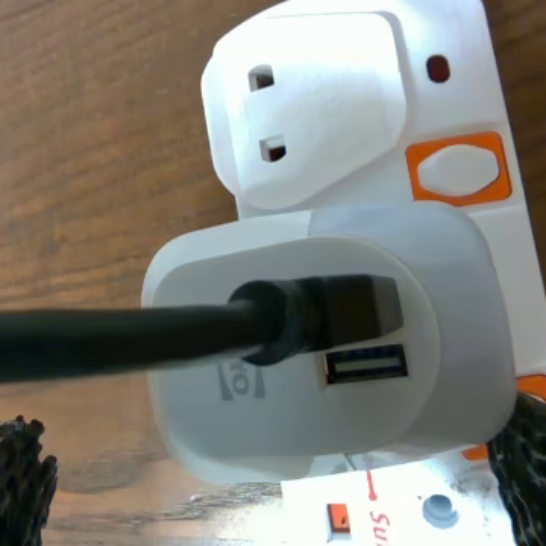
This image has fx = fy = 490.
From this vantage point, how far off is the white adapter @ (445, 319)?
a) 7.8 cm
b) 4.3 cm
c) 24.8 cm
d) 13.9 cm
a
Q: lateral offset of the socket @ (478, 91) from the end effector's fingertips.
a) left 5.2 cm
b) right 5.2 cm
b
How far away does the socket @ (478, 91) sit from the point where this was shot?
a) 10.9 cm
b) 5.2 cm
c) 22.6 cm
a
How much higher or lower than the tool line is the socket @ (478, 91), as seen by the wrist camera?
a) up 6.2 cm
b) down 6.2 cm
a
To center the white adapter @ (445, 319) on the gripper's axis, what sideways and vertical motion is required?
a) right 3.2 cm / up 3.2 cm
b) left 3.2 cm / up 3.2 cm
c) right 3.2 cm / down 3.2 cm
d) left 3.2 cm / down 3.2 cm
a
